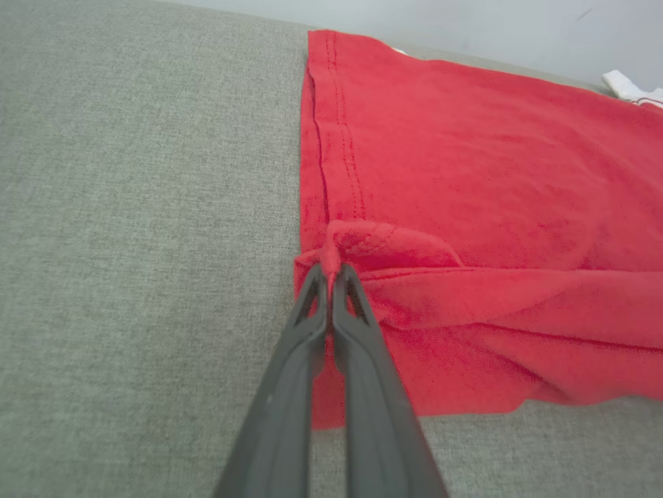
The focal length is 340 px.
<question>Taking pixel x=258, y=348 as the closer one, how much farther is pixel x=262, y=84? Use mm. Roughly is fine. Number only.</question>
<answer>66</answer>
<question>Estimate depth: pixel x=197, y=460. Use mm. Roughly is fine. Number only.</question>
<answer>101</answer>
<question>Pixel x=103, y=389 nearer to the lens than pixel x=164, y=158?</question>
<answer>yes</answer>
